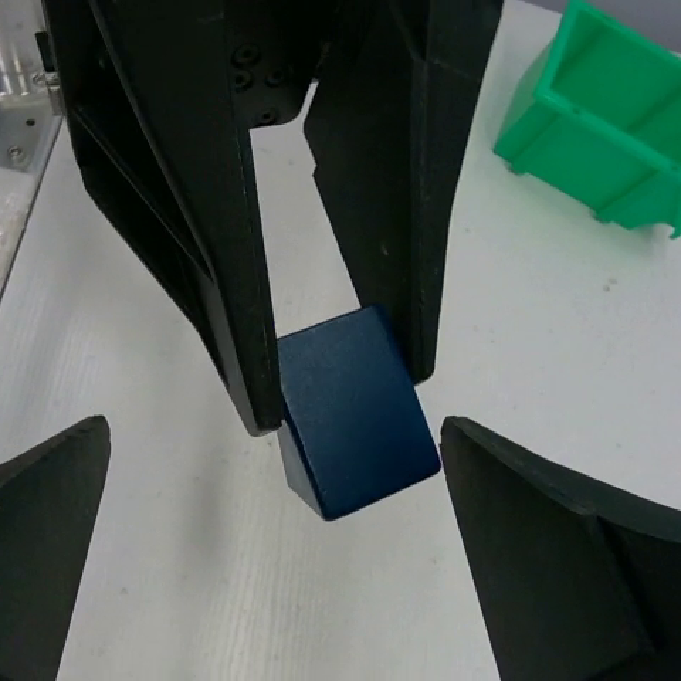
Prompt: Estimate the blue block @ (x=355, y=440)'s real width, not how big it looks in the image.
Response: approximately 3.3 centimetres

Prompt: depth from camera for the blue block @ (x=355, y=440)
Response: approximately 12.5 centimetres

